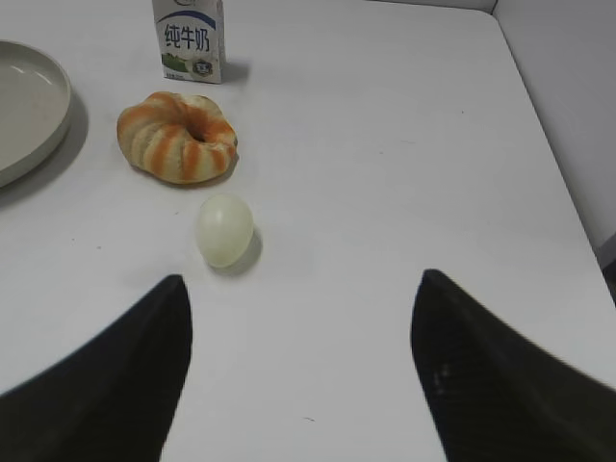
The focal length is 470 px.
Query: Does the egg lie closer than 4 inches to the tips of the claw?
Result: No
